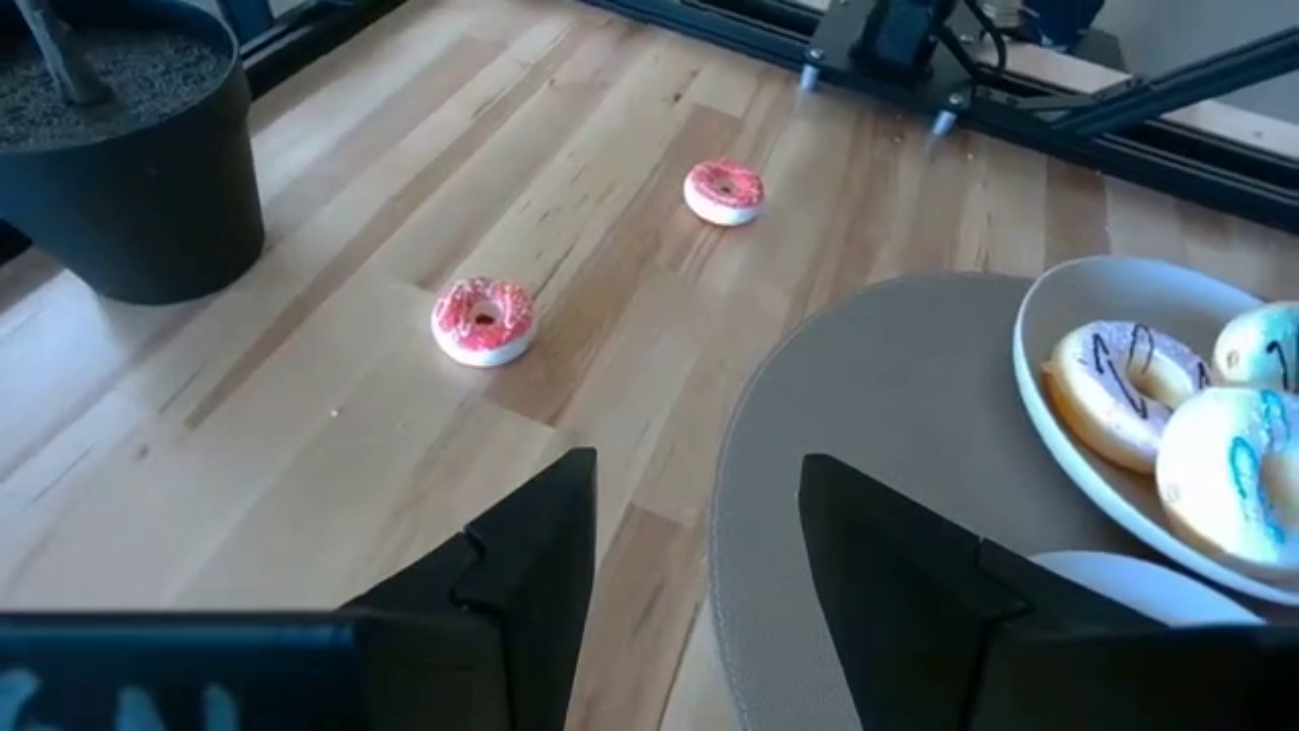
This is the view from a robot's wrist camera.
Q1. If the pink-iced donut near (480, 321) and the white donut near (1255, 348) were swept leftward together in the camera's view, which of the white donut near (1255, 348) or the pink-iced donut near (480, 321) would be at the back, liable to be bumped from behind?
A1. the white donut

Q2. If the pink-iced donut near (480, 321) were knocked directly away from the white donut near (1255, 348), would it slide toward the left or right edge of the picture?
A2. left

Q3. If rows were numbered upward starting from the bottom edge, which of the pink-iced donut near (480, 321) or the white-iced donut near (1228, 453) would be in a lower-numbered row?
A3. the white-iced donut

